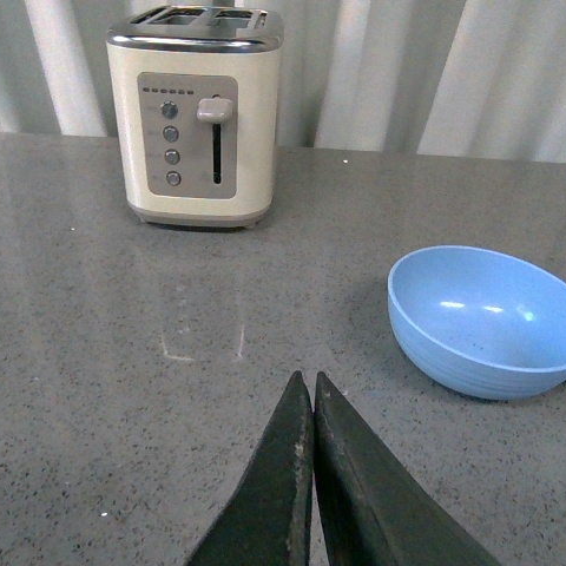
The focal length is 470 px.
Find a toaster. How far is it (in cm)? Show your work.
Location: (193, 70)
Edges: (117, 116), (275, 116)
Size in pixels = 275 − 117 = 158 px
Actual size ≈ 14.1 cm
Distance from the camera = focal length × actual size ÷ size in pixels = 470 × 14.1 ÷ 158 = 41.9 cm
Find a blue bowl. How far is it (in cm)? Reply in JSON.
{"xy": [487, 323], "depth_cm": 35.8}
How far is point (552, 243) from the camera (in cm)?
50.1
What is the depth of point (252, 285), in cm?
41.2
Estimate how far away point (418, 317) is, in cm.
35.7
